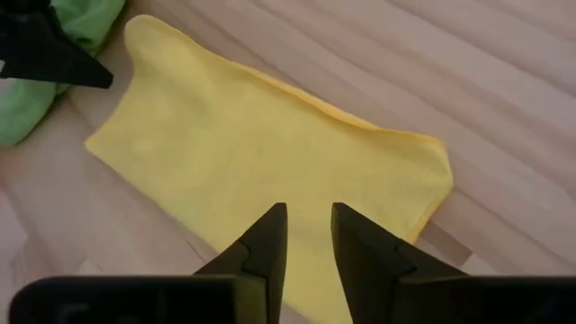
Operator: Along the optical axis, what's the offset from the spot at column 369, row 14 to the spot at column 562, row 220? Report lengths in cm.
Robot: -6.5 centimetres
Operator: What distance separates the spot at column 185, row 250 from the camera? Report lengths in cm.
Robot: 25.0 centimetres
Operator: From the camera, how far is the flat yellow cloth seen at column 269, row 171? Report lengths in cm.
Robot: 23.8 centimetres
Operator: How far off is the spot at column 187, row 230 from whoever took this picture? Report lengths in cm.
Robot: 25.3 centimetres
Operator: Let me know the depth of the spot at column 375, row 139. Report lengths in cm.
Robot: 21.2 centimetres
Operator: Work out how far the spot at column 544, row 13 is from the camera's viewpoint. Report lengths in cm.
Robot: 19.4 centimetres
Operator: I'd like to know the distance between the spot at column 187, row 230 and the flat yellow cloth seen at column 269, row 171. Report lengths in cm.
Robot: 9.0 centimetres
